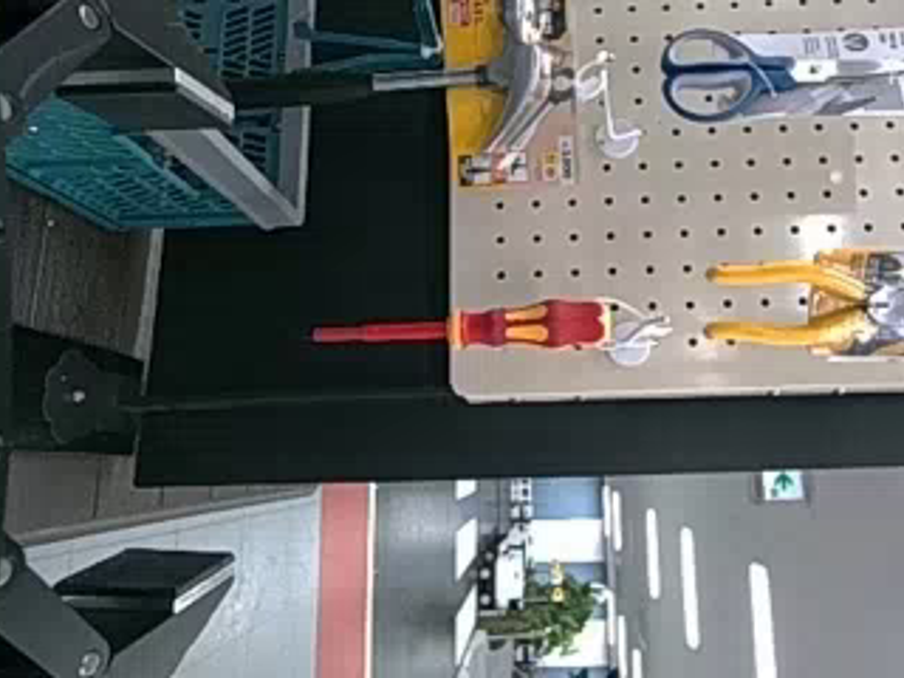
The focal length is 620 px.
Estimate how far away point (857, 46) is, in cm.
41.8
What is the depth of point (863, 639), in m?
2.63
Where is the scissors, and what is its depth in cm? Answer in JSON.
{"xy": [733, 74], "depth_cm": 40.5}
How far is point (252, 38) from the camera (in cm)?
48.5
